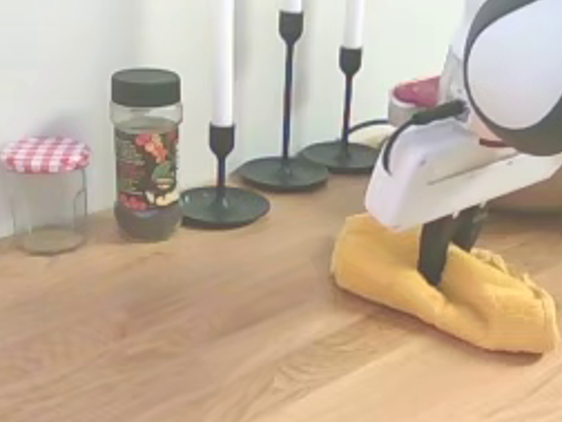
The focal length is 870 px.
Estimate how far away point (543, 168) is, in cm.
73.3
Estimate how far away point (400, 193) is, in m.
0.63
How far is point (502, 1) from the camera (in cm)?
48.7
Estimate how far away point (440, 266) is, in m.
0.74
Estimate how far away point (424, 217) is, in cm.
66.8
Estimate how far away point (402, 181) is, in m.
0.62
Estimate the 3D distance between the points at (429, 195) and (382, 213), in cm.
4.0
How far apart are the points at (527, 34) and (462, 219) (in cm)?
26.9
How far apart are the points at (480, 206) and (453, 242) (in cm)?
3.7
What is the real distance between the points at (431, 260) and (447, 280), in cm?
3.0
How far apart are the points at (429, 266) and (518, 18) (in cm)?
31.0
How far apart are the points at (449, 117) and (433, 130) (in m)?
0.01
